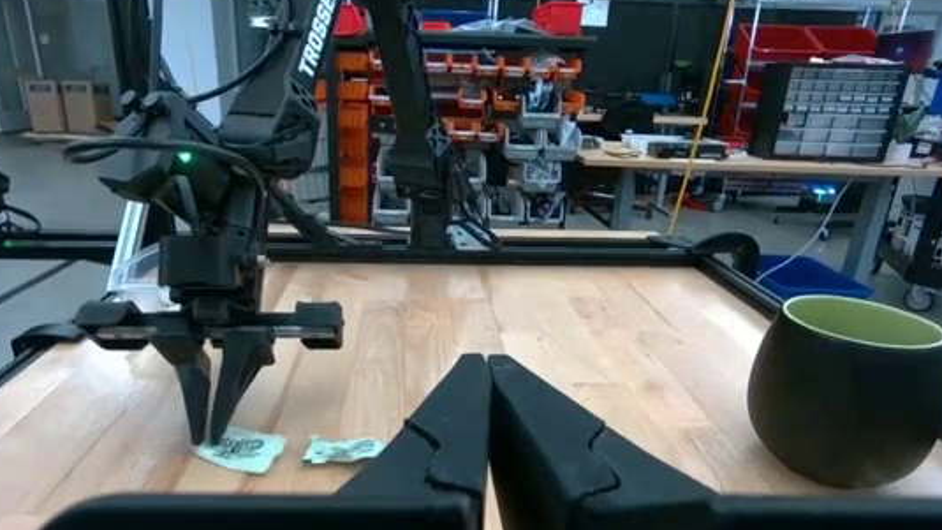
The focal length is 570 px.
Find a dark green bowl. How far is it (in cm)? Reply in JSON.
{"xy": [849, 381], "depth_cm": 33.1}
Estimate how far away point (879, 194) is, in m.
2.703
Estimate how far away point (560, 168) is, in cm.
221.7
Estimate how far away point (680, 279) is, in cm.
73.6
